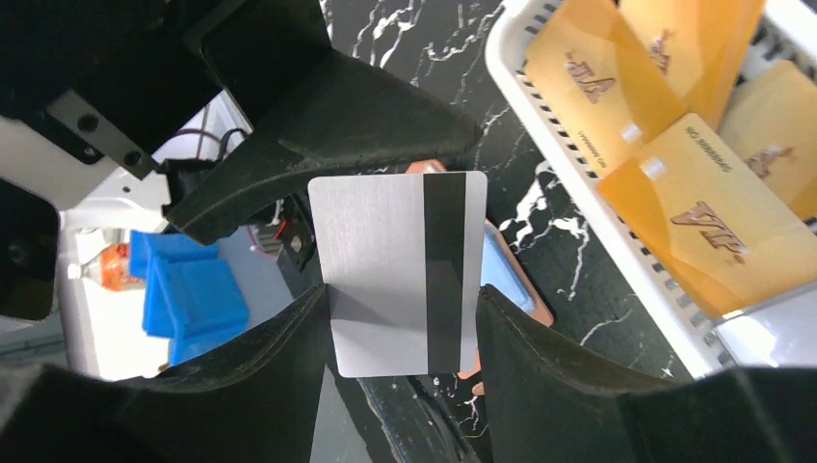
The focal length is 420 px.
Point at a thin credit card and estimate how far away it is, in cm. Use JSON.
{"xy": [398, 222], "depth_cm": 13.2}
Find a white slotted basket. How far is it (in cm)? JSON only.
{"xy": [679, 313], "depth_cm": 19.2}
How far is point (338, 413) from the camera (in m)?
0.495
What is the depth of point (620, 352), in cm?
24.6
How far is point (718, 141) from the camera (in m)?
0.177
